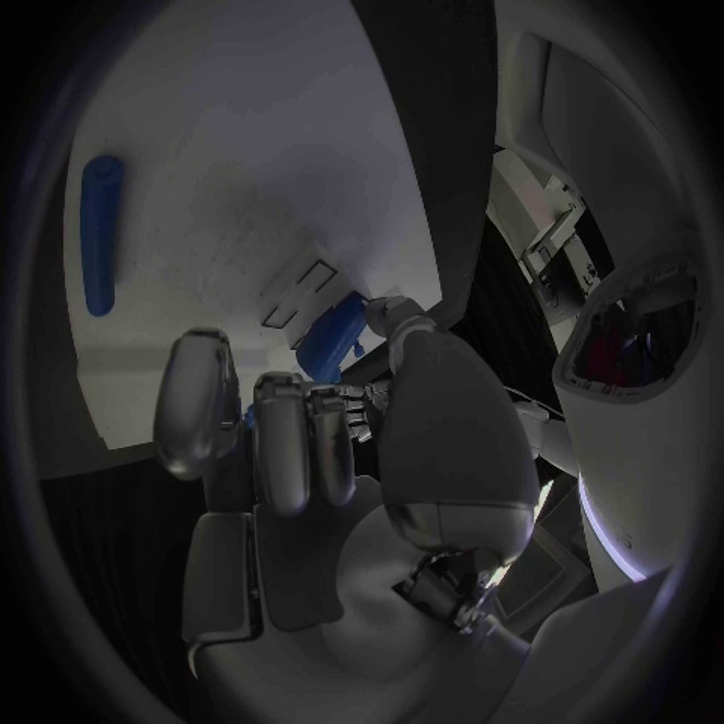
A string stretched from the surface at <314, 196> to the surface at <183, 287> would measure 7.8 centimeters.
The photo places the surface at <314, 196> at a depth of 8.5 centimeters.
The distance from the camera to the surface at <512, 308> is 102.1 centimeters.
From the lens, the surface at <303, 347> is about 15.2 centimeters away.
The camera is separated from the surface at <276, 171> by 6.6 centimeters.
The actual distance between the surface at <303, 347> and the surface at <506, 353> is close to 131.8 centimeters.
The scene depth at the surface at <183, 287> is 8.1 centimeters.
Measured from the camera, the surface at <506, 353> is 105.5 centimeters away.
